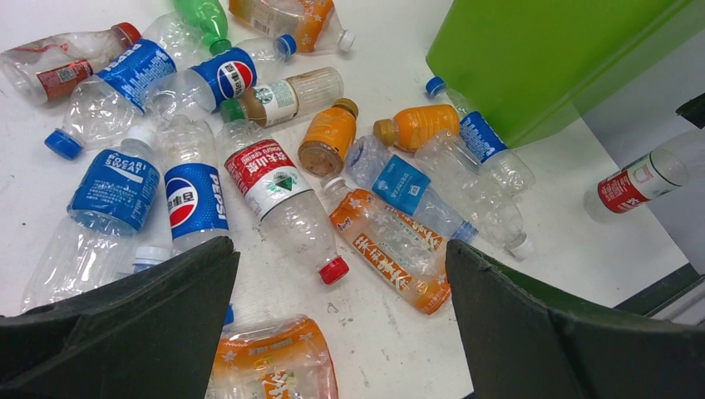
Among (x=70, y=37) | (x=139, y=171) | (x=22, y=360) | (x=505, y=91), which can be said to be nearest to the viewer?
(x=22, y=360)

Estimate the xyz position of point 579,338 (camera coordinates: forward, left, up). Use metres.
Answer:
(0.061, -0.039, -0.023)

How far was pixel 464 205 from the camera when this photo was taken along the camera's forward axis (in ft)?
1.657

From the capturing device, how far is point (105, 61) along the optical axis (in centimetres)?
43.1

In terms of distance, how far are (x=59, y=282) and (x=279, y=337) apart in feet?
0.646

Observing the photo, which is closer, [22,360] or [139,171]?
[22,360]

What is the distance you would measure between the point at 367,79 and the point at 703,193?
0.626 metres

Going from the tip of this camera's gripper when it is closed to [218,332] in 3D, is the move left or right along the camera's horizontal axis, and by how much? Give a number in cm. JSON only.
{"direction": "left", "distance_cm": 4.4}

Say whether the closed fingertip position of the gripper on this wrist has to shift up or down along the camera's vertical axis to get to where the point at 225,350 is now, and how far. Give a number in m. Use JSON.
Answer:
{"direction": "down", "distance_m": 0.109}

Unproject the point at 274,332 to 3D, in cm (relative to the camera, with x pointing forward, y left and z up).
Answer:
(32.0, 6.8, -11.5)

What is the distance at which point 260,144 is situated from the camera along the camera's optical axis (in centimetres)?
42.2

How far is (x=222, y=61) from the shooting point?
0.453 metres

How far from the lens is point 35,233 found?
0.361 metres

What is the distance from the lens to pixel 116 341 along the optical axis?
75mm

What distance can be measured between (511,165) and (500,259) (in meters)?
0.136

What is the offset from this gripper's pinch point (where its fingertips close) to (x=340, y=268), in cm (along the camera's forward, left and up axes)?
(24.4, 0.6, -5.3)

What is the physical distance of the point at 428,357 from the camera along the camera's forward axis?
1.371ft

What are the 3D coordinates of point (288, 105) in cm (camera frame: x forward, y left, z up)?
(47.1, 8.2, 13.0)

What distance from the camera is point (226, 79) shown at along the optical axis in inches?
17.76

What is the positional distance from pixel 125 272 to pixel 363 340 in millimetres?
253

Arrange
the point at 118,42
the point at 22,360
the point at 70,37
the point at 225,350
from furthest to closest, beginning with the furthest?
1. the point at 118,42
2. the point at 70,37
3. the point at 225,350
4. the point at 22,360

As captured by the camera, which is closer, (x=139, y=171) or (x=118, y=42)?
(x=139, y=171)

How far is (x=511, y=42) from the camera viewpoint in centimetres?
49.4

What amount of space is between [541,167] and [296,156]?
42.5cm

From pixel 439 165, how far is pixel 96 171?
40.0 cm

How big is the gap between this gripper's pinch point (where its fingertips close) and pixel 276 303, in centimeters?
27.6

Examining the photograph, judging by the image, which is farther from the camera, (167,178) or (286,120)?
(286,120)
